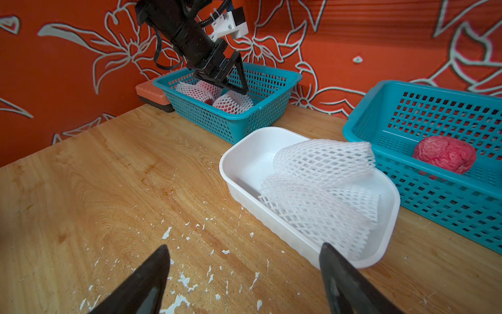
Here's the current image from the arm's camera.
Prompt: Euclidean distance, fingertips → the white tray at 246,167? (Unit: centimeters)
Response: 26.9cm

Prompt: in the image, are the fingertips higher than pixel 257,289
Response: yes

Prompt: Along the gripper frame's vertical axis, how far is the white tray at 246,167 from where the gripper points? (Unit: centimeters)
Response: down 9.9cm

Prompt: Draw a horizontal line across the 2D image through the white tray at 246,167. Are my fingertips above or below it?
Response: below

